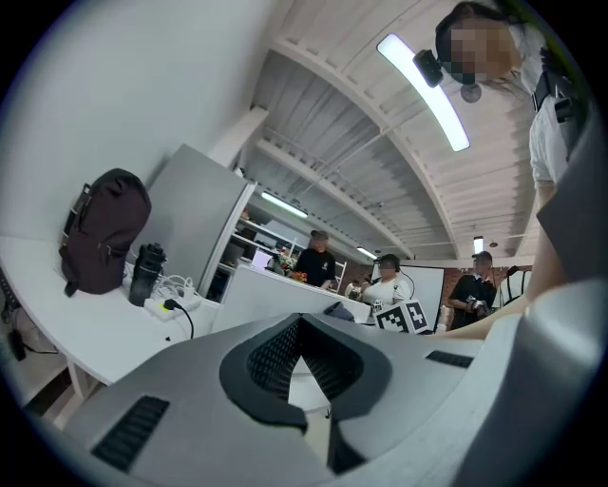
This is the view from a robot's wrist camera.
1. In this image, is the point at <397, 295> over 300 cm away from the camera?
no
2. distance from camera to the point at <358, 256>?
468.8 cm, roughly.
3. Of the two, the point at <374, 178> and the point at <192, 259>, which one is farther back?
I'd go with the point at <374, 178>.
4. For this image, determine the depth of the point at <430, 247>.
333.1 cm from the camera.
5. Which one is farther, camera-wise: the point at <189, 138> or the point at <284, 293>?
Farther: the point at <189, 138>
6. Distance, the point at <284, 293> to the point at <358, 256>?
About 481.7 cm.
